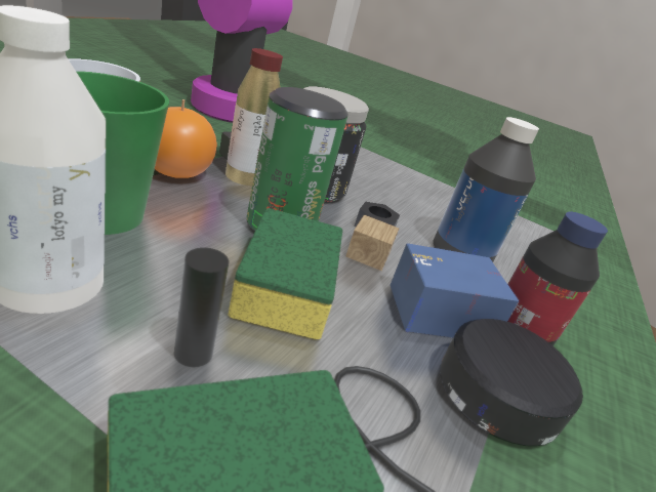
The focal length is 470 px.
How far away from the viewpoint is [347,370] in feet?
1.00

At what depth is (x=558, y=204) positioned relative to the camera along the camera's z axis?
0.71m

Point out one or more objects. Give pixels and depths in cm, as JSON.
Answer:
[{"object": "bottle", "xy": [490, 193], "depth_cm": 43.2}, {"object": "can", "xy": [510, 381], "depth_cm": 28.6}]

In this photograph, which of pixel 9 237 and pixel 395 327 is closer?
pixel 9 237

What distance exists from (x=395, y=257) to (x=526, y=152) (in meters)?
0.15

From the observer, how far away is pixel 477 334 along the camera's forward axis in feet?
1.04

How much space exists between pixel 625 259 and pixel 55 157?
624 millimetres

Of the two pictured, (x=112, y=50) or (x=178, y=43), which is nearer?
(x=112, y=50)

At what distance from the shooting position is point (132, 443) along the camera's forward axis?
0.20 m

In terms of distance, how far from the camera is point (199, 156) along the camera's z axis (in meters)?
0.45

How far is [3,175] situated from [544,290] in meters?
0.35

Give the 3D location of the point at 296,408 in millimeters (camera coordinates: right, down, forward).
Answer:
(-16, 81, 237)

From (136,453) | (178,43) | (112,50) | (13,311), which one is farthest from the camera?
(178,43)

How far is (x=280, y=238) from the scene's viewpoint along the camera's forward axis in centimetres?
35.4

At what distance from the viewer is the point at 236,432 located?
217mm

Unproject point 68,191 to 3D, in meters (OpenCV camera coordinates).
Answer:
(-0.139, -0.029, 0.254)

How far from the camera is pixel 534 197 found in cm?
71.4

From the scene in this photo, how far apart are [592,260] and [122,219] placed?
0.35 m
